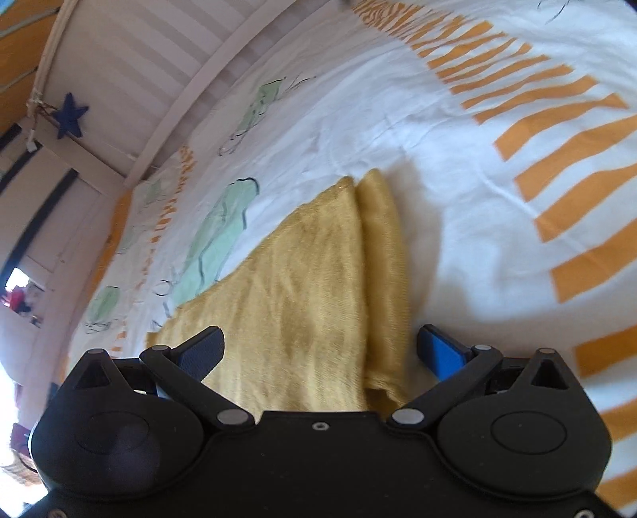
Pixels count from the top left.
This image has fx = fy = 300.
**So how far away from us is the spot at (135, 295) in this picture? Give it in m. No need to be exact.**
0.69 m.

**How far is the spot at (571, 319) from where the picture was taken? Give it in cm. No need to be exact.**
8 cm.

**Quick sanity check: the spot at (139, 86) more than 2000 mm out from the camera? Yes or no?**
No.

